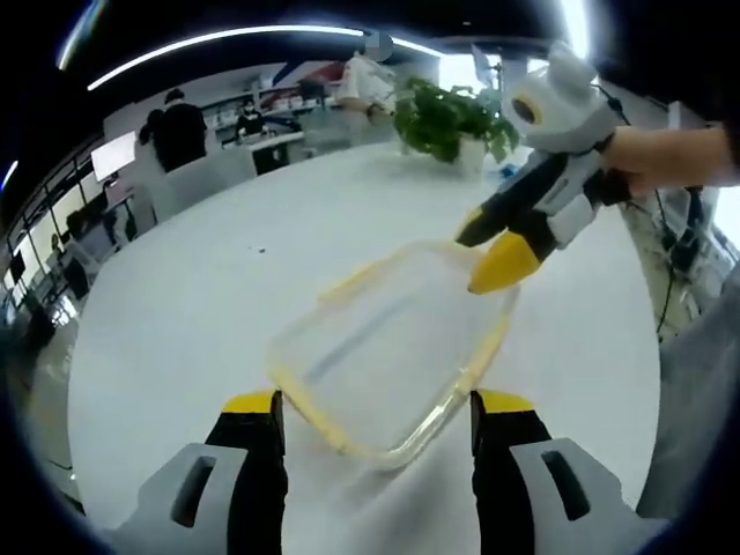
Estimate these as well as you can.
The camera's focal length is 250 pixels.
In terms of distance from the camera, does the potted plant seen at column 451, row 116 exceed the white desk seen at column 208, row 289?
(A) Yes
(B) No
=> A
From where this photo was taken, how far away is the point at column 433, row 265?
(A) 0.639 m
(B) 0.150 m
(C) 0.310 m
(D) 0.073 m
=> C
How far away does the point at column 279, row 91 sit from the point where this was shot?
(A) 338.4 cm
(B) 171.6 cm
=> A
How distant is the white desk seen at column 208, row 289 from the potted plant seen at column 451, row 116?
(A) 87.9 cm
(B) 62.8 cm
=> B
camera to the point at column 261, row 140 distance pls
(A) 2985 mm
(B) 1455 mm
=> A
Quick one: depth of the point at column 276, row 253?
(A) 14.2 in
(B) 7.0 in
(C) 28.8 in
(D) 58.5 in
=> A
